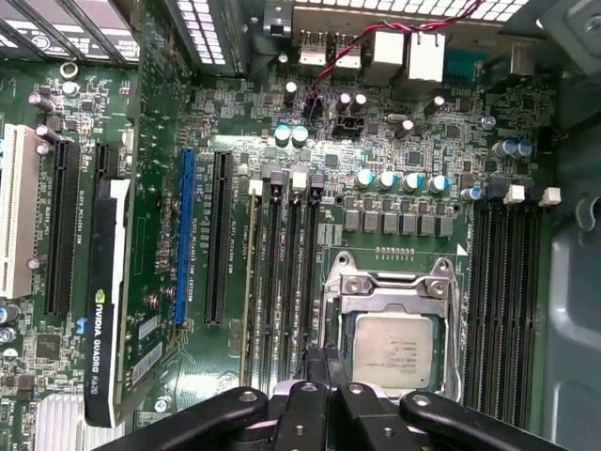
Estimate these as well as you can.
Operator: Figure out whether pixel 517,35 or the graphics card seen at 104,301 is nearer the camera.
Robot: graphics card seen at 104,301
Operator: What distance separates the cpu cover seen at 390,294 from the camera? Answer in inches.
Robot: 7.8
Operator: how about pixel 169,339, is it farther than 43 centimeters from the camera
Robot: no
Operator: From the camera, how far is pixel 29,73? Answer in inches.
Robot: 7.6
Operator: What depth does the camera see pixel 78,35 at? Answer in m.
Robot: 0.169
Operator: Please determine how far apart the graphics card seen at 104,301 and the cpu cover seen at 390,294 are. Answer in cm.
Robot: 13.6
